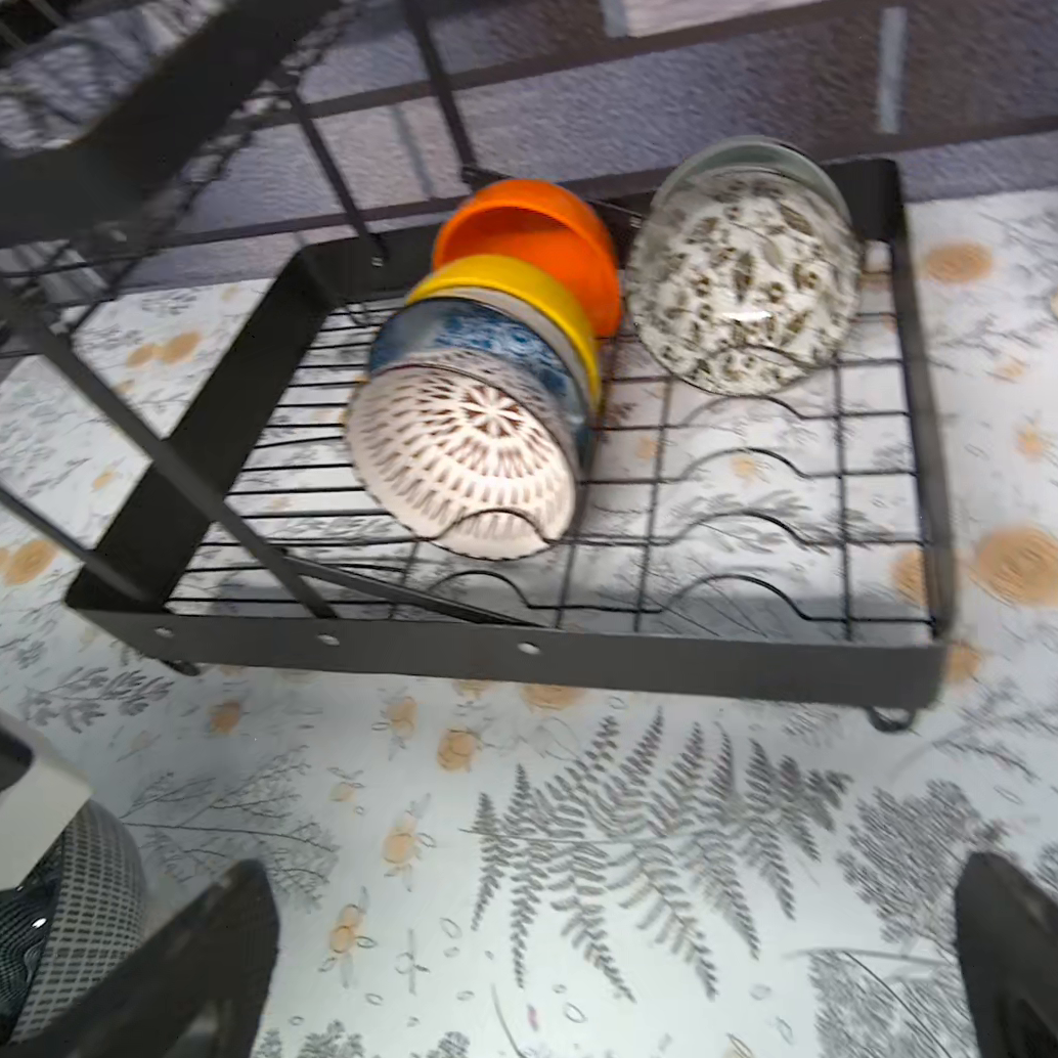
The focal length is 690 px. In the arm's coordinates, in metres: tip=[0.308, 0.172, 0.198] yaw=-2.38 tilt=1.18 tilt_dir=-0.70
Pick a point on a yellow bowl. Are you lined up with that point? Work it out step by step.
Yellow bowl: at (526, 288)
Going straight down, the gripper lands at: (751, 1034)
Error right in the image ≈ -0.062 m
Error up in the image ≈ 0.267 m
Image right, in the arm's axes = (cos(yaw), sin(yaw)) = (cos(-2.38), sin(-2.38)) = (-0.724, -0.690)
Image up, in the arm's axes = (-sin(yaw), cos(yaw)) = (0.690, -0.724)
Move = error right × image right + error up × image up = -0.062 × (-0.724, -0.690) + 0.267 × (0.690, -0.724) = (0.229, -0.151) m
Target = tip + move = (0.308, 0.172) + (0.229, -0.151) = (0.537, 0.021) m
Distance to move = √(0.229² + (-0.151)²) = 0.274 m
Lined up (within 0.02 m)? 0.274 ≥ 0.02, so no
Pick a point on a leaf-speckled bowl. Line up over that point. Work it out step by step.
Leaf-speckled bowl: at (746, 277)
Going straight down, the gripper lands at: (751, 1034)
Error right in the image ≈ 0.043 m
Error up in the image ≈ 0.291 m
Image right, in the arm's axes = (cos(yaw), sin(yaw)) = (cos(-2.38), sin(-2.38)) = (-0.724, -0.690)
Image up, in the arm's axes = (-sin(yaw), cos(yaw)) = (0.690, -0.724)
Move = error right × image right + error up × image up = 0.043 × (-0.724, -0.690) + 0.291 × (0.690, -0.724) = (0.170, -0.240) m
Target = tip + move = (0.308, 0.172) + (0.170, -0.240) = (0.478, -0.068) m
Distance to move = √(0.170² + (-0.240)²) = 0.294 m
Lined up before the move (within 0.02 m)? 0.294 ≥ 0.02, so no
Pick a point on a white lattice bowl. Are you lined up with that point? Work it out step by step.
White lattice bowl: at (469, 457)
Going straight down, the gripper lands at: (751, 1034)
Error right in the image ≈ -0.120 m
Error up in the image ≈ 0.242 m
Image right, in the arm's axes = (cos(yaw), sin(yaw)) = (cos(-2.38), sin(-2.38)) = (-0.724, -0.690)
Image up, in the arm's axes = (-sin(yaw), cos(yaw)) = (0.690, -0.724)
Move = error right × image right + error up × image up = -0.120 × (-0.724, -0.690) + 0.242 × (0.690, -0.724) = (0.254, -0.092) m
Target = tip + move = (0.308, 0.172) + (0.254, -0.092) = (0.562, 0.080) m
Distance to move = √(0.254² + (-0.092)²) = 0.270 m
Lined up (within 0.02 m)? 0.270 ≥ 0.02, so no
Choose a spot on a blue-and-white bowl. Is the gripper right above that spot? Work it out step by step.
Blue-and-white bowl: at (473, 336)
Going straight down, the gripper lands at: (751, 1034)
Error right in the image ≈ -0.082 m
Error up in the image ≈ 0.227 m
Image right, in the arm's axes = (cos(yaw), sin(yaw)) = (cos(-2.38), sin(-2.38)) = (-0.724, -0.690)
Image up, in the arm's axes = (-sin(yaw), cos(yaw)) = (0.690, -0.724)
Move = error right × image right + error up × image up = -0.082 × (-0.724, -0.690) + 0.227 × (0.690, -0.724) = (0.216, -0.108) m
Target = tip + move = (0.308, 0.172) + (0.216, -0.108) = (0.524, 0.064) m
Distance to move = √(0.216² + (-0.108)²) = 0.241 m
Lined up (within 0.02 m)? 0.241 ≥ 0.02, so no
